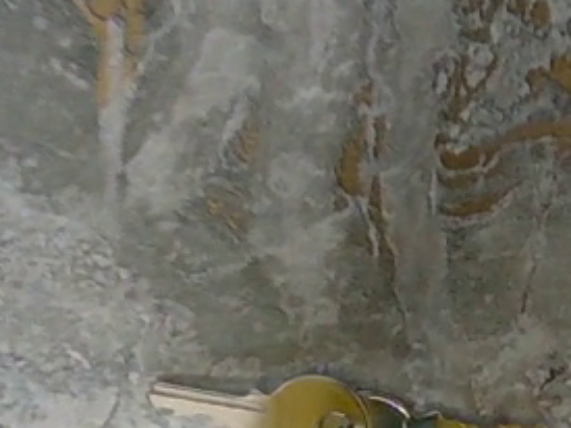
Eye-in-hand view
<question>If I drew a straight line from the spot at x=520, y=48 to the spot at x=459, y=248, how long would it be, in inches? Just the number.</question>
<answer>1.0</answer>
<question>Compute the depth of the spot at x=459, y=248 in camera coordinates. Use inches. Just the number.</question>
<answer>3.9</answer>
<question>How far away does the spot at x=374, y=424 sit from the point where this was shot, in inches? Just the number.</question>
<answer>4.1</answer>
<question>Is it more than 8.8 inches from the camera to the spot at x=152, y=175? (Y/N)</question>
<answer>N.</answer>
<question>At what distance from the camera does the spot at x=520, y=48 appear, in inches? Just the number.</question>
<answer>3.6</answer>
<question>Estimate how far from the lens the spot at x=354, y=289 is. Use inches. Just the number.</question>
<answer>4.1</answer>
